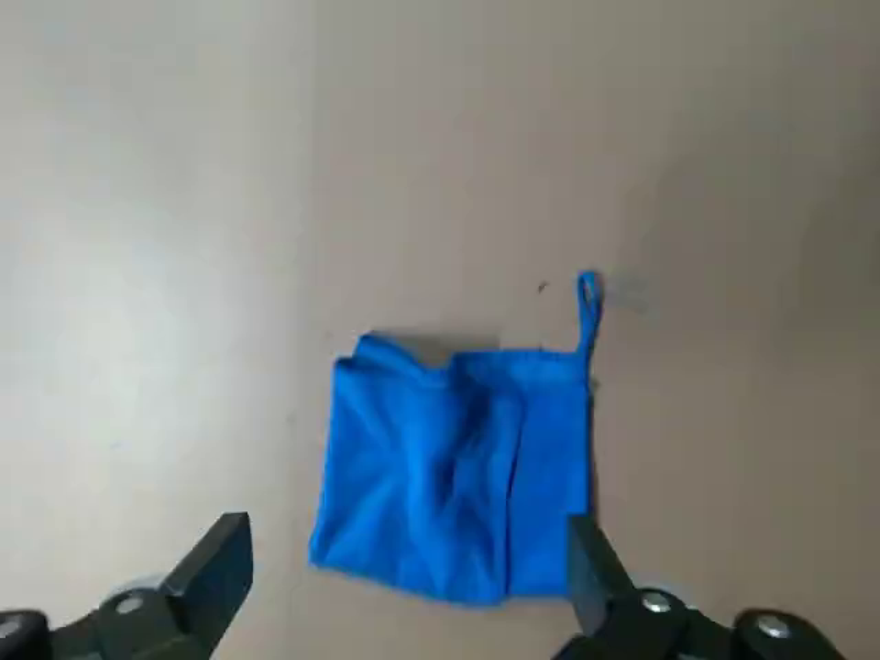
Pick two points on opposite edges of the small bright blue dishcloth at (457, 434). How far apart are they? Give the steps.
True size ~ 14.2 cm
Edges: (330, 427), (588, 442)
Size in pixels = sqrt((588 - 330)**2 + (442 - 427)**2) = 258 px
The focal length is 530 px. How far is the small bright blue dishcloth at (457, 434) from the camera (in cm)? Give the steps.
Depth = focal length * true size / size in pixels = 530 * 14.2 / 258 = 29.2 cm
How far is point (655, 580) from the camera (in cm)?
30.8
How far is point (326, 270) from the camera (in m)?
0.288
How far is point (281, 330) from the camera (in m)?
0.298
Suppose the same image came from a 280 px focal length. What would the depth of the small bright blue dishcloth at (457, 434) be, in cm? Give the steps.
Depth = focal length * true size / size in pixels = 280 * 14.2 / 258 = 15.4 cm
